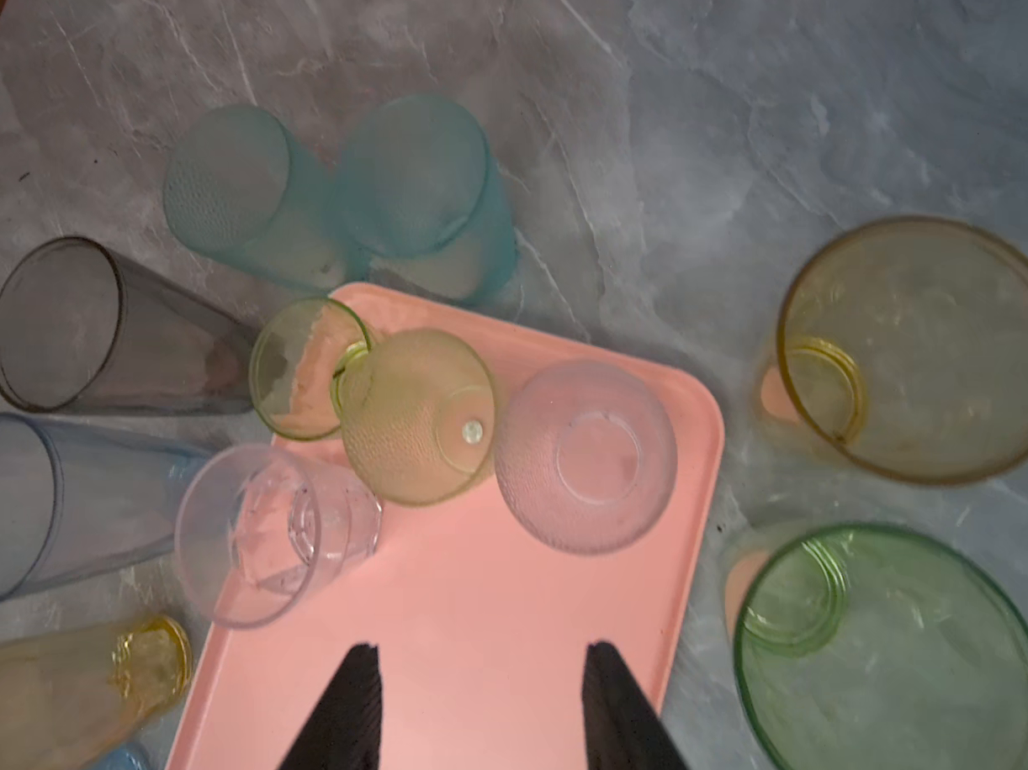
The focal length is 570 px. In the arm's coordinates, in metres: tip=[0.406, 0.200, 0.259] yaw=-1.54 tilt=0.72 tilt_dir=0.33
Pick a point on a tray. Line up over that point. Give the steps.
Tray: pixel (484, 612)
Spot straight below the gripper: (600, 543)
Error right in the image ≈ -0.069 m
Error up in the image ≈ -0.038 m
Image right, in the arm's axes = (cos(yaw), sin(yaw)) = (cos(-1.54), sin(-1.54)) = (0.031, -1.000)
Image up, in the arm's axes = (-sin(yaw), cos(yaw)) = (1.000, 0.031)
Move = error right × image right + error up × image up = -0.069 × (0.031, -1.000) + (-0.038) × (1.000, 0.031) = (-0.040, 0.068) m
Goal = tip + move = (0.406, 0.200) + (-0.040, 0.068) = (0.366, 0.268) m
Distance to move = √((-0.040)² + 0.068²) = 0.079 m
Lined up already (within 0.02 m)? 0.079 ≥ 0.02, so no
